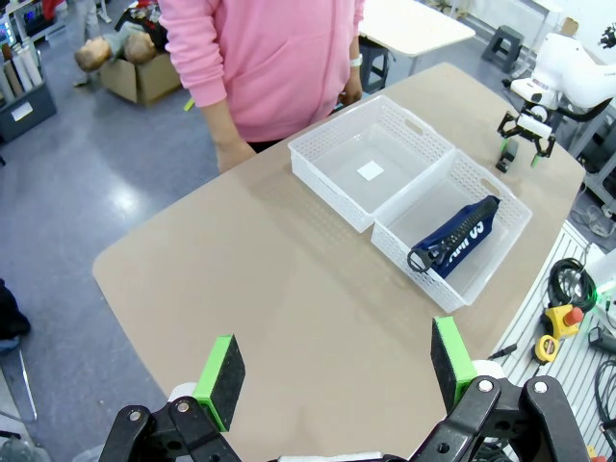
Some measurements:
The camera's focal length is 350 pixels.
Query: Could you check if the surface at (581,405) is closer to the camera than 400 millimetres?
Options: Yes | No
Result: No
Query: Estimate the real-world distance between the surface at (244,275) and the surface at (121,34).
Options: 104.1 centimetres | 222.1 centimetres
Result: 222.1 centimetres
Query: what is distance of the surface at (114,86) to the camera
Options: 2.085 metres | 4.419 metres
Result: 2.085 metres
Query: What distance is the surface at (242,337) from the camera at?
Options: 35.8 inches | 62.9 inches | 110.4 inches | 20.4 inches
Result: 20.4 inches
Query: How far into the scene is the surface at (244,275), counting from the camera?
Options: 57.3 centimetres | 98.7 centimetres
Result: 57.3 centimetres
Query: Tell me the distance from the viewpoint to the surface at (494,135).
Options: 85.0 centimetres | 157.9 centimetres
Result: 85.0 centimetres
